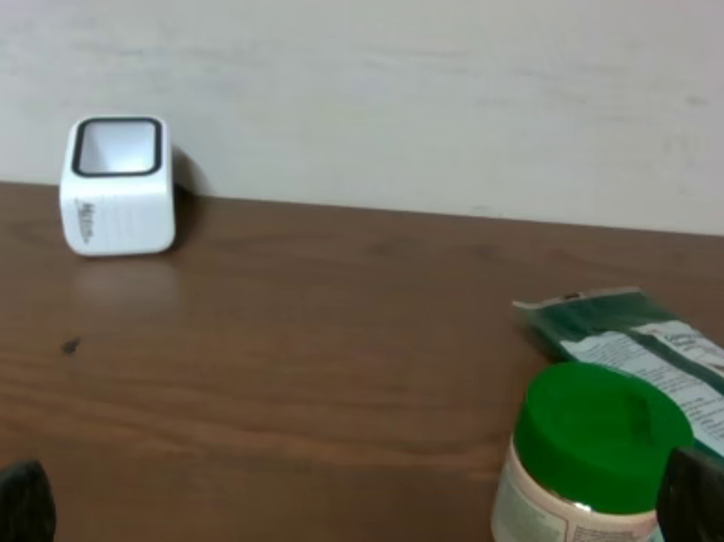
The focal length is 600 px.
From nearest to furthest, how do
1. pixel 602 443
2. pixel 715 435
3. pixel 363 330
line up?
1. pixel 602 443
2. pixel 715 435
3. pixel 363 330

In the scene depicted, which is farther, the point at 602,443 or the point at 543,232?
the point at 543,232

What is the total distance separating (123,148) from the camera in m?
0.510

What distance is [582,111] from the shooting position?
1.866 feet

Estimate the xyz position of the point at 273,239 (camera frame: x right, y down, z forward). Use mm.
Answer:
(-81, -28, 549)

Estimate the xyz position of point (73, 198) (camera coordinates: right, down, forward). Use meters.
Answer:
(-0.229, -0.057, 0.470)

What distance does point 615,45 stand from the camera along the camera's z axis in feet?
1.770

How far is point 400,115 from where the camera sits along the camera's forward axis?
1.898 ft

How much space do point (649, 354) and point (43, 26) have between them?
58.0cm

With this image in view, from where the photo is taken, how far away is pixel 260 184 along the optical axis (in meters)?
0.620

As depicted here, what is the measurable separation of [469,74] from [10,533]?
543 millimetres

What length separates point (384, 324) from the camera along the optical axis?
438 mm

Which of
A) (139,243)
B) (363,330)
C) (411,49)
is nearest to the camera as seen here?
(363,330)

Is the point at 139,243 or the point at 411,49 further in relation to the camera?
the point at 411,49

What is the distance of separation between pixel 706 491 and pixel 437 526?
226 millimetres

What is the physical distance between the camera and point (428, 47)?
0.547m

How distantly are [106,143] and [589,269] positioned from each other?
0.435 m

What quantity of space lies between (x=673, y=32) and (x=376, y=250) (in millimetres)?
319

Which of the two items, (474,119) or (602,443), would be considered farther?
(474,119)

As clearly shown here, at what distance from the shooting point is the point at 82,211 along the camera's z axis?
47.5cm

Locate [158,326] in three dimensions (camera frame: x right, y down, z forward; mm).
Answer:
(-143, 39, 418)

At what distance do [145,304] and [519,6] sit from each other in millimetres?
400

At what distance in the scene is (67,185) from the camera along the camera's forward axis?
0.472m
